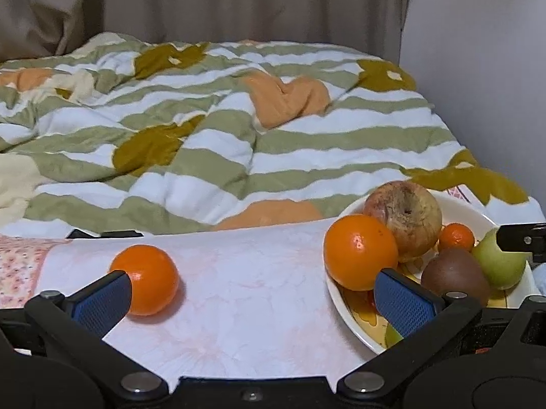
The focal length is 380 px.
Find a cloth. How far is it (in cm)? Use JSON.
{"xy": [254, 306], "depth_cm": 29.7}
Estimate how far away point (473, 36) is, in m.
0.86
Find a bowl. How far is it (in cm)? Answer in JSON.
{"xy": [475, 212], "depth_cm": 33.4}
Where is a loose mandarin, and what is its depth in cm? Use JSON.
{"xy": [148, 286], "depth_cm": 27.0}
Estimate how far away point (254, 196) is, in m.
0.66
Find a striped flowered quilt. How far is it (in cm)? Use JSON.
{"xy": [178, 128], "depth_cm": 78.1}
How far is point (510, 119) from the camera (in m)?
0.78
